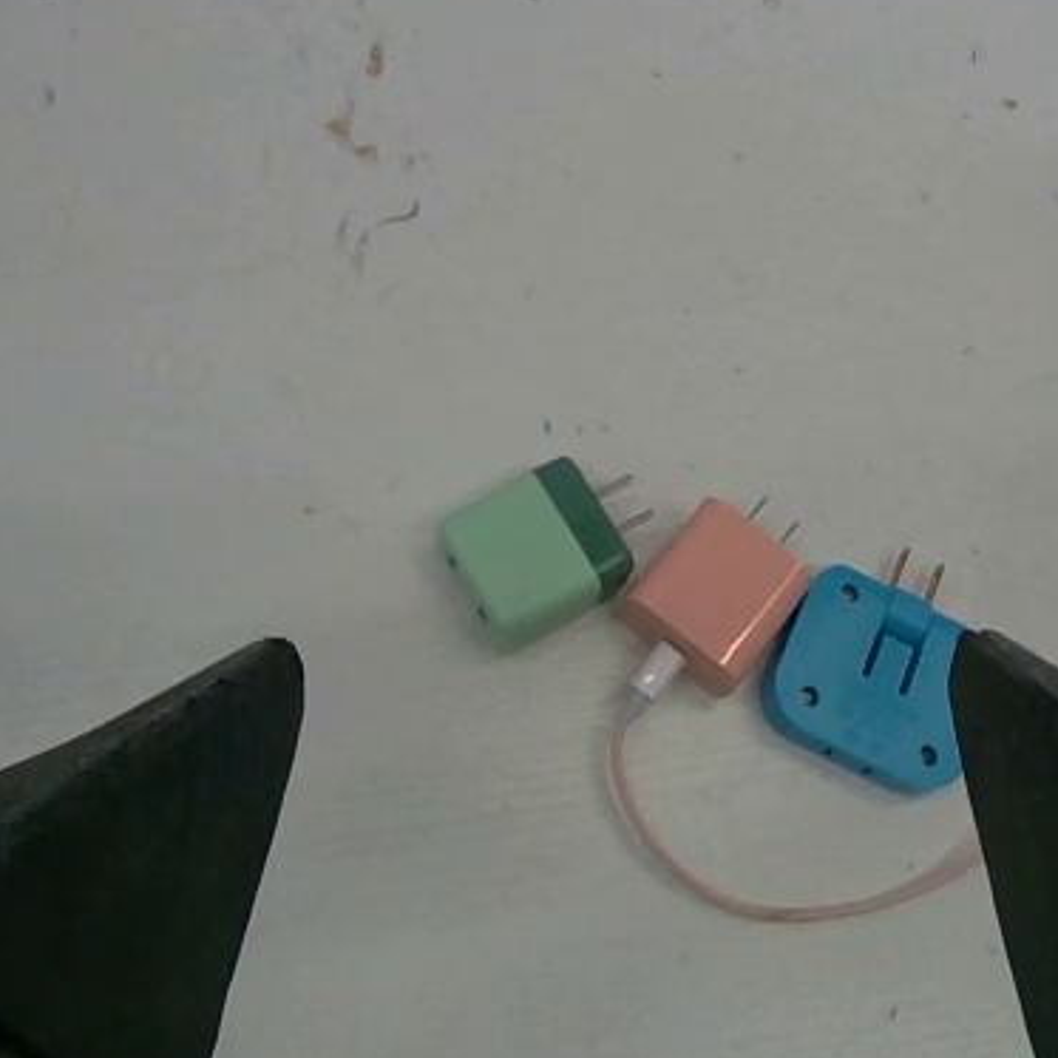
Prompt: Which side, right or left, should the arm veer to deliberately nudge the pink plug seen at 719,597?
Response: right

Prompt: After trading the spots of the green plug seen at 531,560 and the blue plug seen at 872,676, which way would the blue plug seen at 872,676 have moved in the picture, left or right?
Response: left

Prompt: Which way, left or right, should the view swing so the shot moves off the pink plug seen at 719,597 and onto the green plug seen at 531,560?
Response: left

